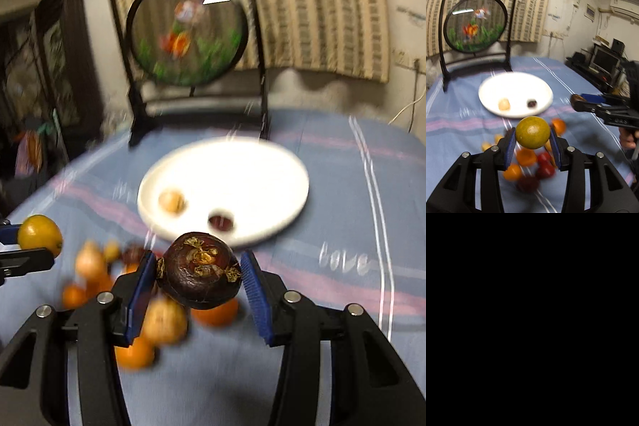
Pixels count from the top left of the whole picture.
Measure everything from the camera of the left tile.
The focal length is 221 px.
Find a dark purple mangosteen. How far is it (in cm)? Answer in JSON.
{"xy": [199, 274], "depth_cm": 10.9}
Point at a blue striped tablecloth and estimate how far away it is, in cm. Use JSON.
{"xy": [365, 216], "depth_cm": 24.4}
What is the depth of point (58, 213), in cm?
37.6
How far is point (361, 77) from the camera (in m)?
0.628
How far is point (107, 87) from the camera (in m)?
1.413
